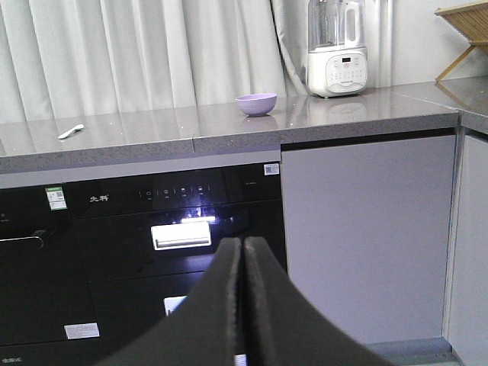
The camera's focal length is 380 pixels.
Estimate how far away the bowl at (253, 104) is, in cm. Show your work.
Actual size ≈ 11.7 cm
Endpoints: (238, 106), (275, 103)
Size in the image = √((275 - 238)² + (106 - 103)²) = 37 px
Distance = focal length × actual size / size in the image = 380 × 11.7 / 37 = 120.2 cm
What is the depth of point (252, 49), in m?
1.57
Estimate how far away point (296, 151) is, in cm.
101.9
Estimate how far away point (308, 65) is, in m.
1.51
